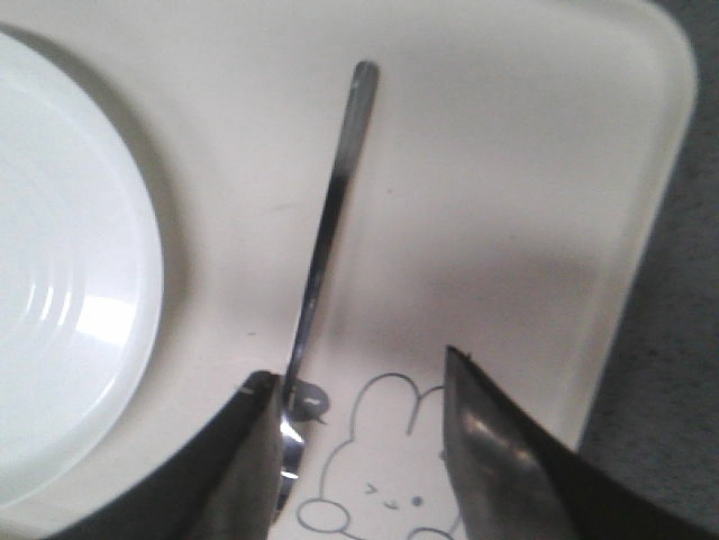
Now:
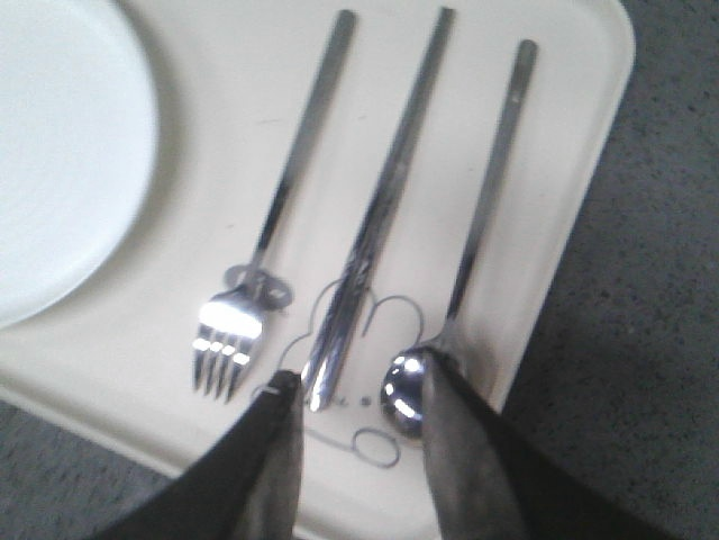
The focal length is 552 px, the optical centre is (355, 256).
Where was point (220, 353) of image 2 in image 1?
hidden
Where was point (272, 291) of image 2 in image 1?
[307, 399]
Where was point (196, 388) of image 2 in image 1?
hidden
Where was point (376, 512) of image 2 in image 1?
out of view
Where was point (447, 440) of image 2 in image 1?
on the gripper
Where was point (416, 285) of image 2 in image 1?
hidden
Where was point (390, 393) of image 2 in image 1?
hidden
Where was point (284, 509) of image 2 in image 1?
on the gripper
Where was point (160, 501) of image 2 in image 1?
on the gripper
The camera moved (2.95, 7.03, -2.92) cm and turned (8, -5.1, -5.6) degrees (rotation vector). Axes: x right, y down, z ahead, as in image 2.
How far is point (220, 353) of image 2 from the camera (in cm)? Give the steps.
Match in image 1: hidden, so can't triangulate
Depth ≈ 23.2 cm
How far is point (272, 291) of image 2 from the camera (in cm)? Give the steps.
Match in image 1: (307, 399)
Lens distortion: small
With the camera's turn undone = (307, 399) rotated by (-8, 5.1, 5.6) degrees = (337, 481)
Disparity in y = 481 - 291 = 190 px
Pixels from centre = 481 - 256 = 225 px
Depth = (focal length · move down - pixels from centre · move ahead) / disparity = (552 · 7.03 - 225 · (-2.92)) / 190 = (3880.56 - (-657)) / 190 = 4537.56 / 190 = 23.9 cm
